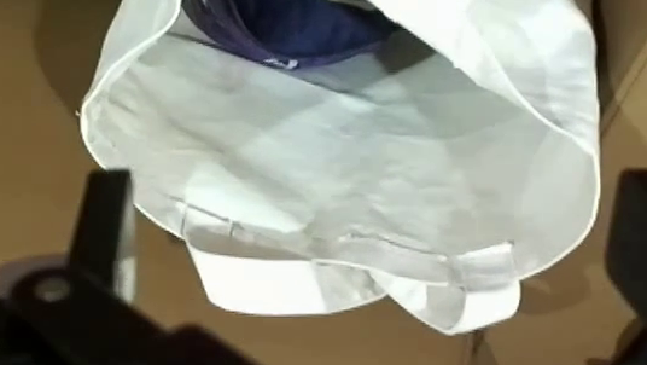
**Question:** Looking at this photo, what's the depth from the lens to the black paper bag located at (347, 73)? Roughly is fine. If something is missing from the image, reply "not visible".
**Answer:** not visible

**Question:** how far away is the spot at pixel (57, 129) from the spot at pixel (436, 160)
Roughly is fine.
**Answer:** 272 millimeters

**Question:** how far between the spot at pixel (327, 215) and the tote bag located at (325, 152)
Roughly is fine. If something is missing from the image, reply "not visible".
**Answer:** 71 millimeters

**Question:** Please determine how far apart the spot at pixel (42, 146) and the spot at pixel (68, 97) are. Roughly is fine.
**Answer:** 53 millimeters

